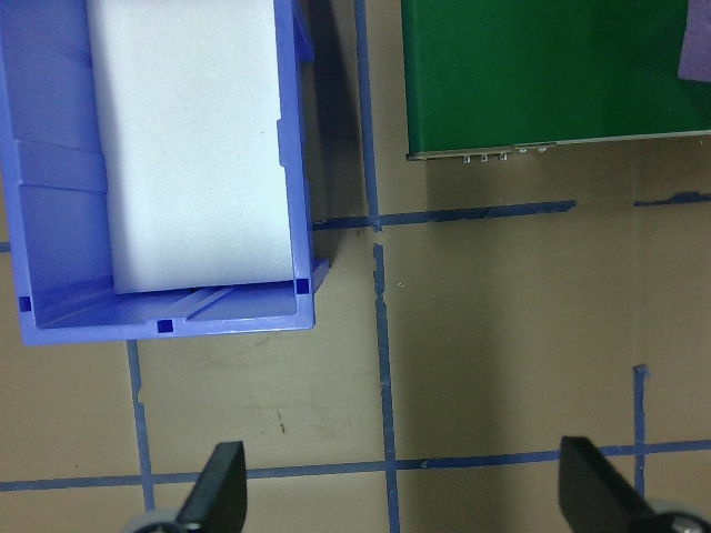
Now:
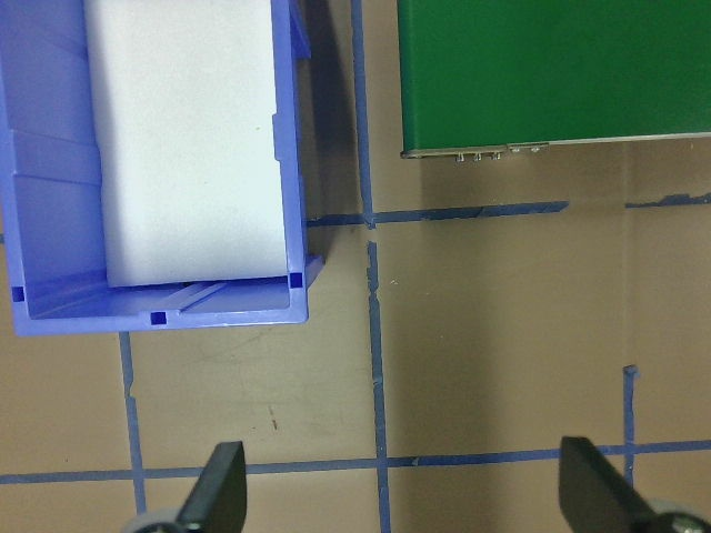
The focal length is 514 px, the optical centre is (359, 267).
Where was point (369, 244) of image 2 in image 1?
[375, 247]
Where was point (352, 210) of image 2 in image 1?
[358, 212]
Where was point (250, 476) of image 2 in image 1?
[258, 480]
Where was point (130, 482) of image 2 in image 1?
[139, 487]
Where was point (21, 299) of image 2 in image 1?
[28, 308]
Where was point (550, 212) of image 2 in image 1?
[557, 212]
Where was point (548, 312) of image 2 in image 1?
[556, 313]
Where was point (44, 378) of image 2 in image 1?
[53, 384]
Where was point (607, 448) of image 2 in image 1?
[617, 448]
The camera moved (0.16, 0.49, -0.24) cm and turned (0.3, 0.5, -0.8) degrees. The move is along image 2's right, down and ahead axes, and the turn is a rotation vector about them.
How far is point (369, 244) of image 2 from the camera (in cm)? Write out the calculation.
Same point in image 1: (375, 247)
Lens distortion: small
With the camera's turn undone = (375, 247) rotated by (-0.3, -0.5, 0.8) degrees = (371, 250)
Shift in y = 250 − 244 = 6 px, too small to triangulate
Estimated depth ≈ 47.6 cm
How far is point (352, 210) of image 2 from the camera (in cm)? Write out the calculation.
Same point in image 1: (358, 212)
Lens distortion: small
With the camera's turn undone = (358, 212) rotated by (-0.3, -0.5, 0.8) degrees = (354, 215)
Shift in y = 215 − 210 = 5 px, too small to triangulate
Estimated depth ≈ 47.3 cm
